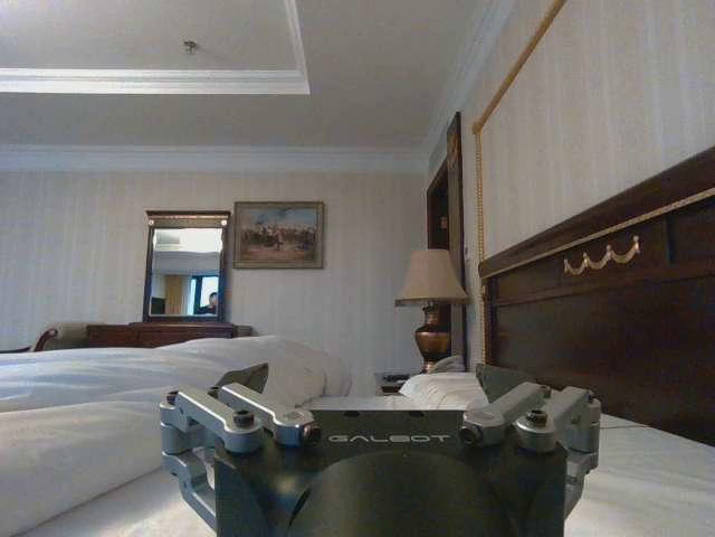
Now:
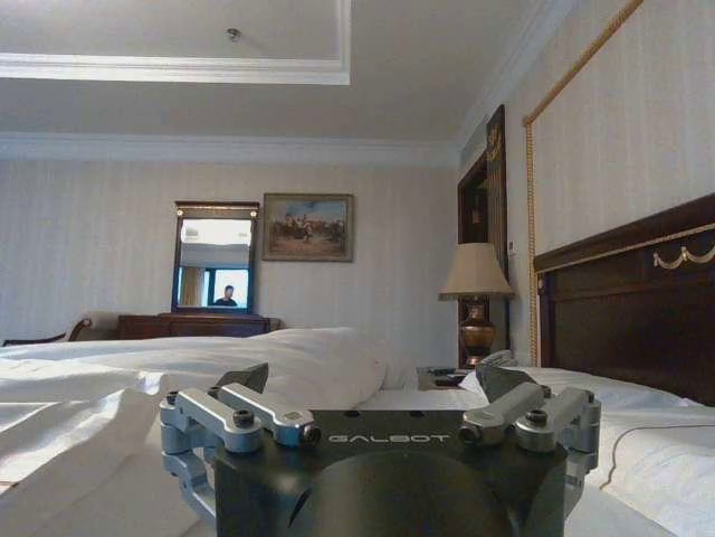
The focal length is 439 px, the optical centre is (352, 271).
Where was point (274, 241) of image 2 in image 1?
[245, 249]
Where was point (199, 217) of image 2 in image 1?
[170, 226]
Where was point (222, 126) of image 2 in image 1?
[191, 137]
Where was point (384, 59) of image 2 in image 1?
[341, 69]
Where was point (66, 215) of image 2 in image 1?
[38, 226]
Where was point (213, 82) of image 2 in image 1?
[176, 93]
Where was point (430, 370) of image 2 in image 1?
[384, 376]
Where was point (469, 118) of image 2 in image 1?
[434, 125]
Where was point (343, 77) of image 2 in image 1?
[304, 87]
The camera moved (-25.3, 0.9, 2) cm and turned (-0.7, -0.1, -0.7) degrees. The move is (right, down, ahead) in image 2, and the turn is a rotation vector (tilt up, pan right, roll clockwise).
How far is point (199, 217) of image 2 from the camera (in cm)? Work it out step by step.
Match in image 1: (170, 226)
Lens distortion: small
Corrected for the turn = (170, 226) rotated by (0.7, 0.1, 0.7) degrees = (171, 218)
Disparity in x = 171 - 199 = -28 px
Pixels from centre = 171 - 352 = -181 px
Depth = (focal length · move right - pixels from centre · move ahead) / disparity = (439 · (-25.3) - (-181) · 2) / (-28) = (-11106.7 - (-362)) / (-28) = -10744.7 / (-28) = 383.7 cm
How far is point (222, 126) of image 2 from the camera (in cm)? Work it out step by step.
Match in image 1: (191, 137)
Lens distortion: small
Corrected for the turn = (191, 137) rotated by (0.7, 0.1, 0.7) degrees = (193, 129)
Disparity in x = 193 - 222 = -29 px
Pixels from centre = 193 - 352 = -159 px
Depth = (focal length · move right - pixels from centre · move ahead) / disparity = (439 · (-25.3) - (-159) · 2) / (-29) = (-11106.7 - (-318)) / (-29) = -10788.7 / (-29) = 372.0 cm
